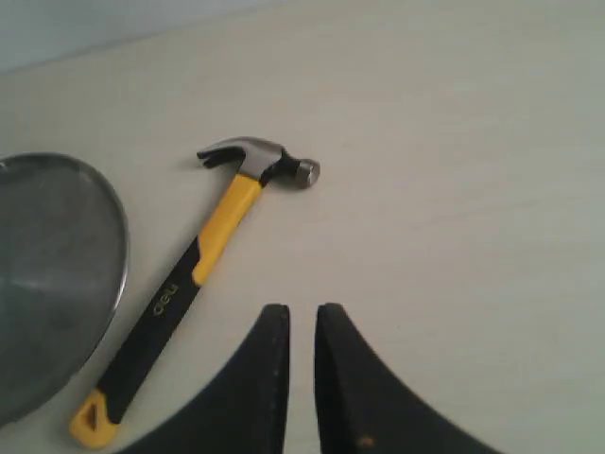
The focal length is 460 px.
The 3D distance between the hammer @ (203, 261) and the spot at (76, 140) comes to 22.0 centimeters.
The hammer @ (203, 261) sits 37.5 centimeters from the camera.
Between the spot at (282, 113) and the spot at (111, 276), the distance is 21.3 centimeters.
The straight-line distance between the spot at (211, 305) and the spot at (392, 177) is 18.4 centimeters.
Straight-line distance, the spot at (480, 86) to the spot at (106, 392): 39.3 centimeters.
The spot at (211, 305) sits 38.2 centimeters from the camera.
